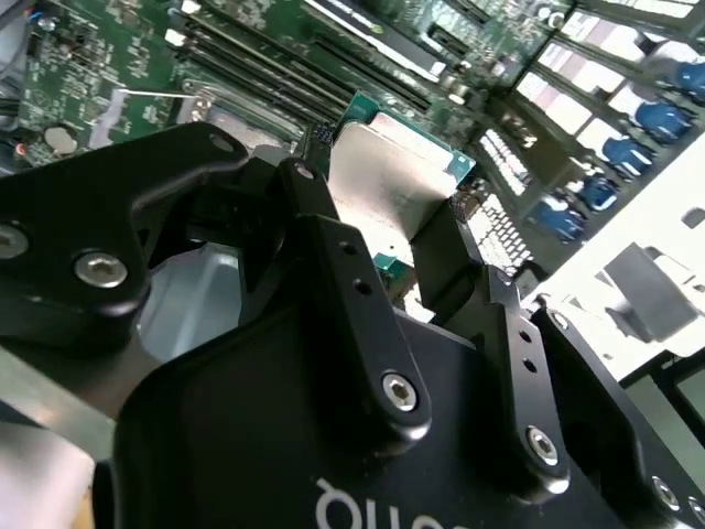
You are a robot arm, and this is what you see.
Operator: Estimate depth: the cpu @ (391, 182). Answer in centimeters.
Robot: 15 cm
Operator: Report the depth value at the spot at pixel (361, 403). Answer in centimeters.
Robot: 6 cm
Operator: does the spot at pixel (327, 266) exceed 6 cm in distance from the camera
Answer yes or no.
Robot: Yes
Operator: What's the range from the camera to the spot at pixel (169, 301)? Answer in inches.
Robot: 12 in
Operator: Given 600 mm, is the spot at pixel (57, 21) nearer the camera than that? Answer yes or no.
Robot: Yes
